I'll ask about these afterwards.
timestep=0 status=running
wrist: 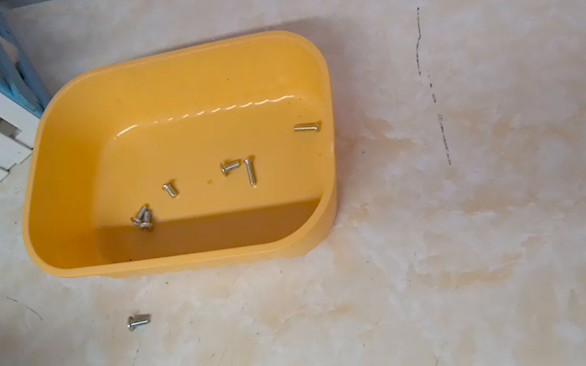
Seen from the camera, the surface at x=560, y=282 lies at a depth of 11.3 inches.
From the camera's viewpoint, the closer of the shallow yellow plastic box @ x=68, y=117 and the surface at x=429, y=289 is the surface at x=429, y=289.
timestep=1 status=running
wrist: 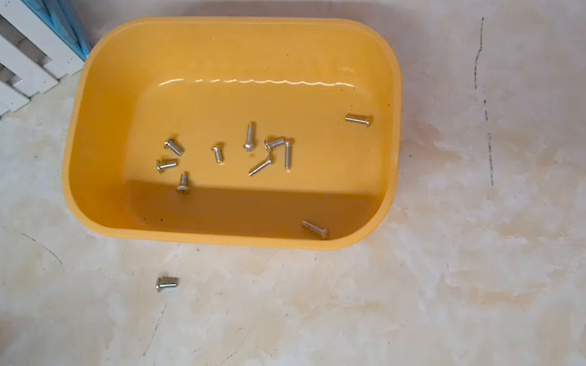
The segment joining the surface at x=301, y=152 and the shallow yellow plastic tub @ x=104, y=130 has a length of 6.4 inches.
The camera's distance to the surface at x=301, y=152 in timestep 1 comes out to 15.0 inches.
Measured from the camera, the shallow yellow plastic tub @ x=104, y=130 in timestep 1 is 14.8 inches away.
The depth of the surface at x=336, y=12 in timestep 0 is 16.8 inches.
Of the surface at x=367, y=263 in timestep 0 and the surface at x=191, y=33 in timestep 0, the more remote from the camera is the surface at x=191, y=33 in timestep 0.
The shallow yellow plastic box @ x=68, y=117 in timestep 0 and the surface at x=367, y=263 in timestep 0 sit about 10.9 inches from each other.
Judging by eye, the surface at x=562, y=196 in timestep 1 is 13.3 inches from the camera.
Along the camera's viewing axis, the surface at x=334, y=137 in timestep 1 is 14.9 inches out.
